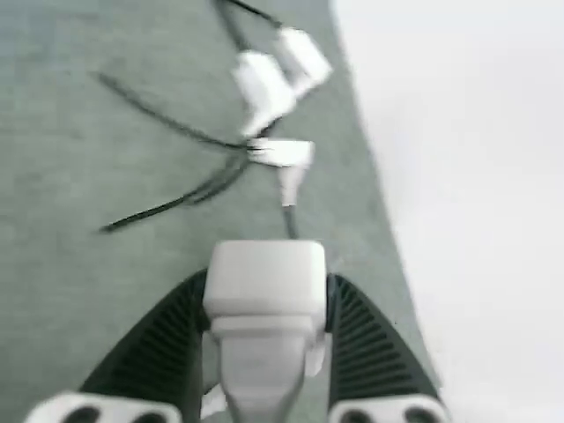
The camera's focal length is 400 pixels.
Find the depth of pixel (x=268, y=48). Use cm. 34.8
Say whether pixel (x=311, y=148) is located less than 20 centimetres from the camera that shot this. No
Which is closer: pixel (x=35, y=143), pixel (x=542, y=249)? pixel (x=35, y=143)
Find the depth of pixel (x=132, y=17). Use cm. 26.7
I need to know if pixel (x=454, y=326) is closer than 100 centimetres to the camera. Yes
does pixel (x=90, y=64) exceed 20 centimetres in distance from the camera Yes
